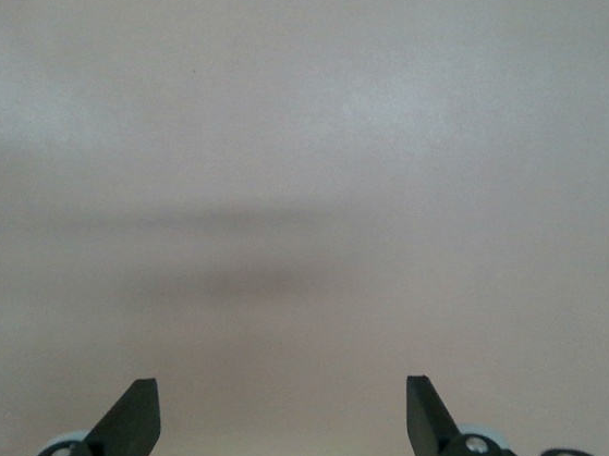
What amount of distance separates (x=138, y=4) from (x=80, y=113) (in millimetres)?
170

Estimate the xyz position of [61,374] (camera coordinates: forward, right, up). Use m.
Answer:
(0.676, -0.390, -0.236)

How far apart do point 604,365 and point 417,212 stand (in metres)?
0.368

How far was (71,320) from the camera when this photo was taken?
65.7 centimetres

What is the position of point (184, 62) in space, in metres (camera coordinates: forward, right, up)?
(0.572, -0.162, 0.225)

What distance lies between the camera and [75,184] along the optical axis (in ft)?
2.017

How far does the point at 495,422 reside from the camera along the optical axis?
646mm

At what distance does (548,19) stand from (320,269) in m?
0.447

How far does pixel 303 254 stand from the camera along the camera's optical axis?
2.020 ft

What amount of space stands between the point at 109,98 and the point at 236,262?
0.955 feet

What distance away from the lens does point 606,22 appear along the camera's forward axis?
0.529m

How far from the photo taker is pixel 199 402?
0.669 meters

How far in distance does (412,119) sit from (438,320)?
295 mm

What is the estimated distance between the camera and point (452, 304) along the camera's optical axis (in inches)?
24.23

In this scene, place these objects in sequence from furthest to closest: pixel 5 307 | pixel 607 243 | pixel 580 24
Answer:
pixel 5 307
pixel 607 243
pixel 580 24

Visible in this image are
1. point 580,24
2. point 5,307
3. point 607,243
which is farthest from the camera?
point 5,307

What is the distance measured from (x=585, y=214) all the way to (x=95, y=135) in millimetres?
699

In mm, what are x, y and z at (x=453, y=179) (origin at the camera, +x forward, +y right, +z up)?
(581, 207, 68)

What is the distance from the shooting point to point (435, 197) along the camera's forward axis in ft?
1.926

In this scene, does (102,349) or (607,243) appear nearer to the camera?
(607,243)

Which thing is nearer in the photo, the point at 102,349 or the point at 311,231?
the point at 311,231

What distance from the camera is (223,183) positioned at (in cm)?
60.2
